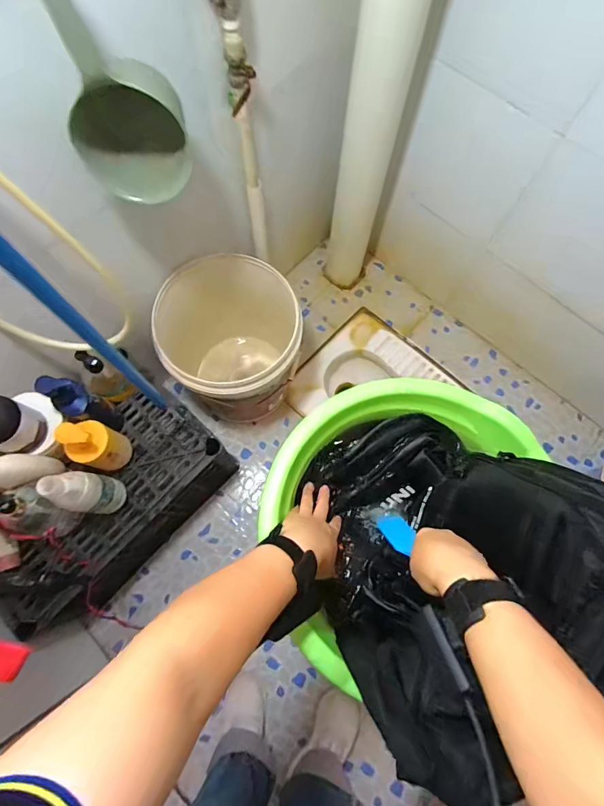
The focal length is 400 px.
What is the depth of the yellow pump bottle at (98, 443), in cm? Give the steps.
Edges: (54, 432), (132, 457)
Real span ≈ 15.3 cm
Span in the image = √((132 − 54)² + (457 − 432)²) = 82 px
Depth = focal length × real span ÷ span in the image = 400 × 15.3 ÷ 82 = 74.6 cm
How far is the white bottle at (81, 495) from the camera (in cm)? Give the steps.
Edges: (35, 486), (126, 500)
Real span ≈ 16.1 cm
Span in the image = √((126 − 35)² + (500 − 486)²) = 92 px
Depth = focal length × real span ÷ span in the image = 400 × 16.1 ÷ 92 = 70.0 cm
